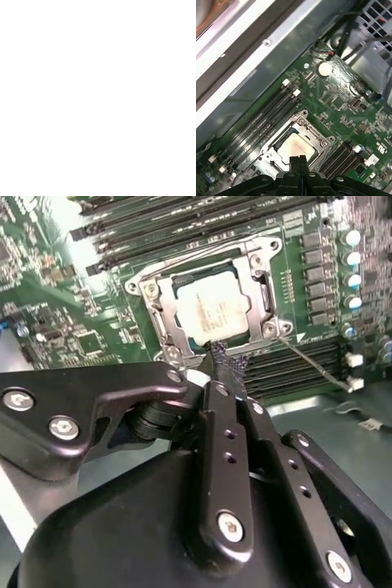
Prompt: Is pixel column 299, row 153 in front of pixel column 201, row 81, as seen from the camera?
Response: Nope.

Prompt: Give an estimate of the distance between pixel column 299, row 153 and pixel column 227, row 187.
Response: Around 11.9 centimeters.

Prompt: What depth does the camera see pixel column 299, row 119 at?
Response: Around 23.4 centimeters.

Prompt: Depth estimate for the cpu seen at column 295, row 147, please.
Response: Around 22.9 centimeters.

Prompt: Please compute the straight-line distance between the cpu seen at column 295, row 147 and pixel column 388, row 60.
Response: Around 19.8 centimeters.

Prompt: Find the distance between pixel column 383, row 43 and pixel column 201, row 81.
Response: Around 25.6 centimeters.

